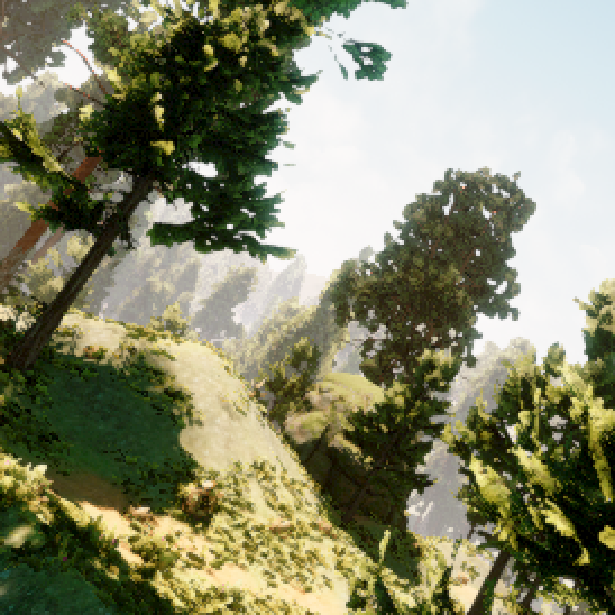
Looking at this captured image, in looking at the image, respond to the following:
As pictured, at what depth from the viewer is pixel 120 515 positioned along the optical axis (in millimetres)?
14807

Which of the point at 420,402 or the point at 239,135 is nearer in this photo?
the point at 239,135

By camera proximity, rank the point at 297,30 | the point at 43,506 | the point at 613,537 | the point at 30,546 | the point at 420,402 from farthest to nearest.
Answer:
the point at 420,402, the point at 297,30, the point at 43,506, the point at 30,546, the point at 613,537

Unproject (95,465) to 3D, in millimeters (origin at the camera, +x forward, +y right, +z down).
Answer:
(16109, -4018, 3116)

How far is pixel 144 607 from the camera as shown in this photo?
11.3 m

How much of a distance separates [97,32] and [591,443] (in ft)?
142

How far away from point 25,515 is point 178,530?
5.09 m

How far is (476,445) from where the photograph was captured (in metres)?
20.5

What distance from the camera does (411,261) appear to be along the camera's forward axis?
43969mm

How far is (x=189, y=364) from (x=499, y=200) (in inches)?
1143

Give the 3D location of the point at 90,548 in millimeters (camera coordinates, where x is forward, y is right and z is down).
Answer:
(11837, -2981, 3489)

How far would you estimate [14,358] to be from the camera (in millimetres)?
16819

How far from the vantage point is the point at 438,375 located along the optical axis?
22.7 m

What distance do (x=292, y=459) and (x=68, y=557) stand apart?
14247 millimetres

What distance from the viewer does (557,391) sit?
716 inches

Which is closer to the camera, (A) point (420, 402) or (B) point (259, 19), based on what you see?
(B) point (259, 19)

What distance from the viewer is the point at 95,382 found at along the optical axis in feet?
59.2

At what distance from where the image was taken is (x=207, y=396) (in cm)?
1969

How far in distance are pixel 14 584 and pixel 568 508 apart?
810 cm

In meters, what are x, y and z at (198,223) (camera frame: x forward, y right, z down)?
(17.10, -2.26, -1.96)

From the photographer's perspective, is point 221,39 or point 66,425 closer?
point 221,39

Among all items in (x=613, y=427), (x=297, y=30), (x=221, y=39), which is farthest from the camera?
(x=297, y=30)

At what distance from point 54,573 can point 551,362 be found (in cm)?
1493
